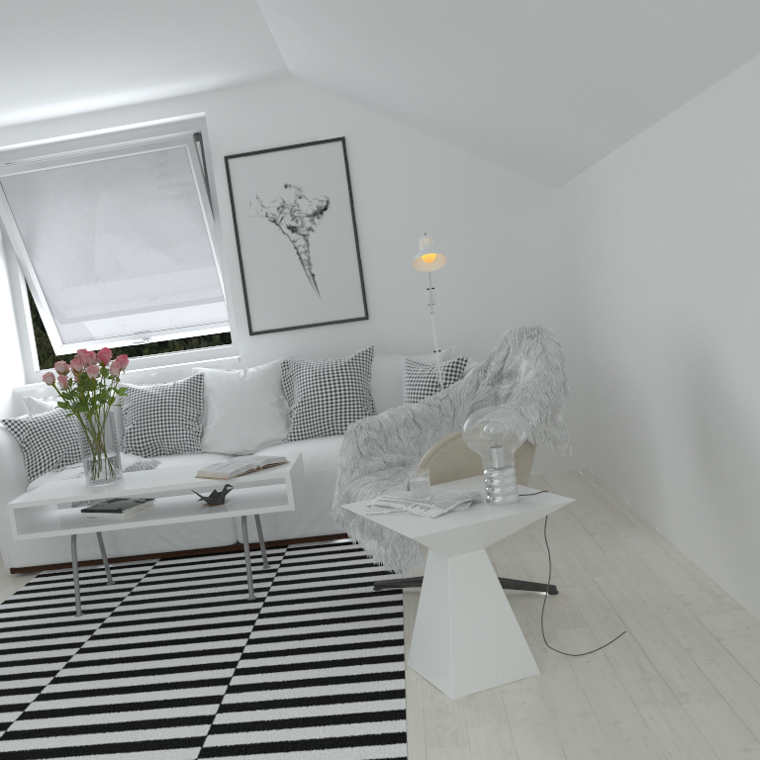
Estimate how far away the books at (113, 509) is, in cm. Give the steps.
Opposite edges: (81, 508), (151, 507)
Actual size ≈ 30.5 cm
Size in pixels = √((151 − 81)² + (508 − 507)²) = 70 px
Focal length ≈ 880 px
Depth = focal length × actual size / size in pixels = 880 × 30.5 / 70 = 383.4 cm
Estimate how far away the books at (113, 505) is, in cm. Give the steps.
Opposite edges: (83, 508), (152, 504)
Actual size ≈ 30.1 cm
Size in pixels = √((152 − 83)² + (508 − 504)²) = 69 px
Depth = focal length × actual size / size in pixels = 880 × 30.1 / 69 = 383.9 cm
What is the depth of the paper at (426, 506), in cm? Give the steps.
Opposite edges: (367, 507), (480, 499)
Actual size ≈ 34.1 cm
Size in pixels = √((480 − 367)² + (507 − 499)²) = 113 px
Depth = focal length × actual size / size in pixels = 880 × 34.1 / 113 = 265.6 cm
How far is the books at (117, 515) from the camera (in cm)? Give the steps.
Opposite edges: (80, 514), (152, 508)
Actual size ≈ 31.8 cm
Size in pixels = √((152 − 80)² + (514 − 508)²) = 72 px
Depth = focal length × actual size / size in pixels = 880 × 31.8 / 72 = 388.7 cm
